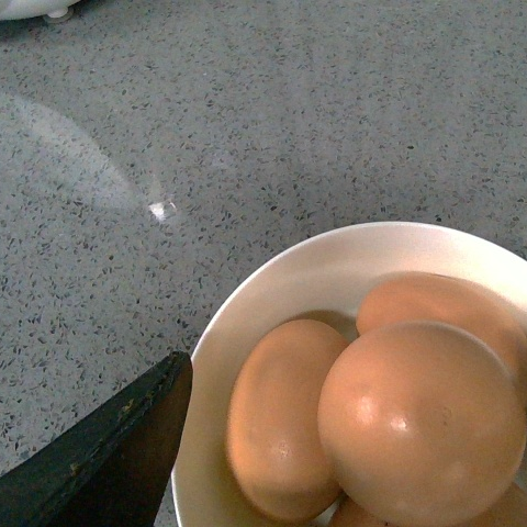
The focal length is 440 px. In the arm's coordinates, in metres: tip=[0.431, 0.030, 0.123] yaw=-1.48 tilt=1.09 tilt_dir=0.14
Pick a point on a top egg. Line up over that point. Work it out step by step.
Top egg: at (421, 422)
Where the gripper would land: (361, 366)
Error right in the image: about 0.010 m
Error up in the image: about -0.017 m
Image right, in the arm's axes = (cos(yaw), sin(yaw)) = (cos(-1.48), sin(-1.48)) = (0.091, -0.996)
Image up, in the arm's axes = (-sin(yaw), cos(yaw)) = (0.996, 0.091)
Move = error right * image right + error up * image up = 0.010 * (0.091, -0.996) + (-0.017) * (0.996, 0.091) = (-0.016, -0.012) m
New position = tip + move = (0.431, 0.030) + (-0.016, -0.012) = (0.415, 0.018) m
Length of the move = sqrt((-0.016)^2 + (-0.012)^2) = 0.02000 m
Lined up before the move (within 0.02 m)? 0.02000 >= 0.02, so no
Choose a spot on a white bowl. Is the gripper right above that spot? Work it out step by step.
White bowl: at (305, 275)
Where the gripper would land: (361, 366)
Error right in the image: about -0.016 m
Error up in the image: about 0.035 m
Image right, in the arm's axes = (cos(yaw), sin(yaw)) = (cos(-1.48), sin(-1.48)) = (0.091, -0.996)
Image up, in the arm's axes = (-sin(yaw), cos(yaw)) = (0.996, 0.091)
Move = error right * image right + error up * image up = -0.016 * (0.091, -0.996) + 0.035 * (0.996, 0.091) = (0.033, 0.019) m
New position = tip + move = (0.431, 0.030) + (0.033, 0.019) = (0.464, 0.049) m
Length of the move = sqrt(0.033^2 + 0.019^2) = 0.038 m
Lined up (within 0.02 m)? 0.038 >= 0.02, so no
